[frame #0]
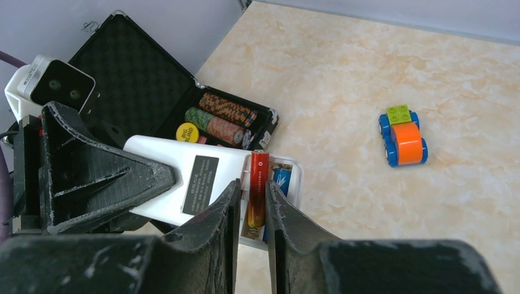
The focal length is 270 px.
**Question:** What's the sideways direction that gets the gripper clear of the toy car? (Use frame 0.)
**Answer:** left

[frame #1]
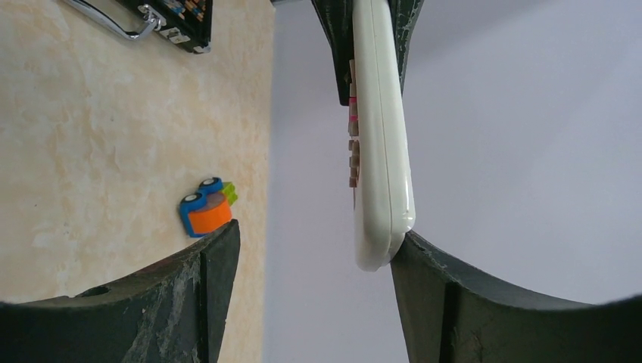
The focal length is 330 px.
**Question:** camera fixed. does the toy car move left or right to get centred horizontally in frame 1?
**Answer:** right

